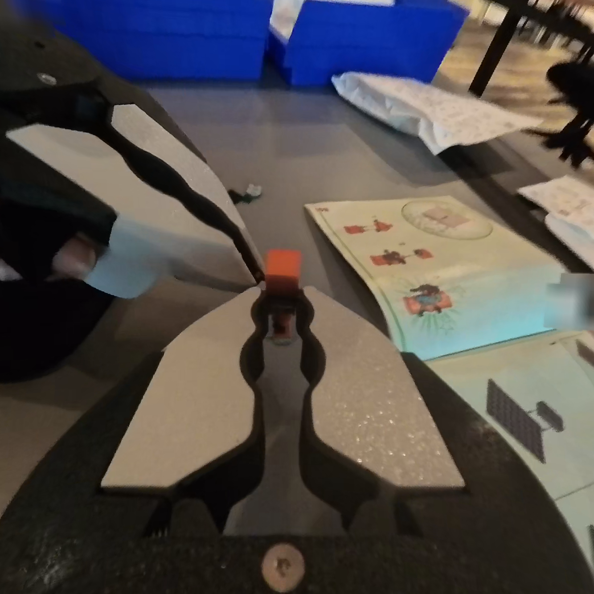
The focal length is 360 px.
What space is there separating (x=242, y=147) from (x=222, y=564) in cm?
41.9

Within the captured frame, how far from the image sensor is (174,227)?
0.415 feet

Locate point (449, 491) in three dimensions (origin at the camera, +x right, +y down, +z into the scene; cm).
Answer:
(2.7, 3.4, 6.2)

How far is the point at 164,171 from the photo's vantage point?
0.478 ft

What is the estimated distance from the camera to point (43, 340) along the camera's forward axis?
0.667 feet

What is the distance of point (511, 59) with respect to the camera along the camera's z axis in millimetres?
3700

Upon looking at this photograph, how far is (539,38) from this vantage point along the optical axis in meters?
4.37

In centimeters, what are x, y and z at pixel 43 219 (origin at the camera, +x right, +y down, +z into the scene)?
(-8.4, -2.5, 11.6)

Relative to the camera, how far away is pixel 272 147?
0.42 meters

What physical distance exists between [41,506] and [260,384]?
0.17 metres

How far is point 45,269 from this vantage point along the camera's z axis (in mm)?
128

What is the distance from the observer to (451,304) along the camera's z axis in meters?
0.27

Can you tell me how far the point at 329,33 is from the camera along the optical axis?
499 mm

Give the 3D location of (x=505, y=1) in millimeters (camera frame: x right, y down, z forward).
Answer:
(951, -1351, 1766)

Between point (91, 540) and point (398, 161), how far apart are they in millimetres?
468

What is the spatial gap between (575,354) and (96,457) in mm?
331

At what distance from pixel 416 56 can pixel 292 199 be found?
0.40 meters

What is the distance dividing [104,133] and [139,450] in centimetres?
12.7
